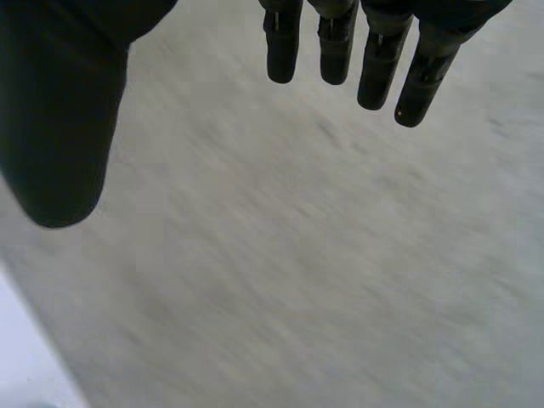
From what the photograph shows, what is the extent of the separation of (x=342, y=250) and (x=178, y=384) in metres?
0.34

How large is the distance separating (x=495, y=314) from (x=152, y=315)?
0.59 metres

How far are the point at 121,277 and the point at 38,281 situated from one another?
127mm

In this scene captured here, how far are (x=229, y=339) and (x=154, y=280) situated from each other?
0.508ft

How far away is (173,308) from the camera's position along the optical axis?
535 millimetres

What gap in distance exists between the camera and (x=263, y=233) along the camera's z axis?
1.839 feet

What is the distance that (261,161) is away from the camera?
572mm

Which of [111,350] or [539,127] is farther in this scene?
[539,127]

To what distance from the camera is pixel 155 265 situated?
0.54 metres

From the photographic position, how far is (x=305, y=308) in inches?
21.87

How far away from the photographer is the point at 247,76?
1.919 feet

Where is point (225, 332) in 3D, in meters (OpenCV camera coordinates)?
(-0.070, 0.212, 0.539)

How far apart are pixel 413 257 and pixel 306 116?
1.016 ft

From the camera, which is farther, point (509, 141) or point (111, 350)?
point (509, 141)

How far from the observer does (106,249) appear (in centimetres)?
53.5

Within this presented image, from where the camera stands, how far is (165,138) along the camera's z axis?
22.05 inches

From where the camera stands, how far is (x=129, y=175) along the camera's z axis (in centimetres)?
54.8

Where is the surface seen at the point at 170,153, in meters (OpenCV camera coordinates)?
(-0.164, -0.080, 0.558)

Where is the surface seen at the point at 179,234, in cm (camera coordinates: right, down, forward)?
(-14.6, 5.4, 54.7)

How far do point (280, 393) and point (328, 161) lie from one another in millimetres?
391
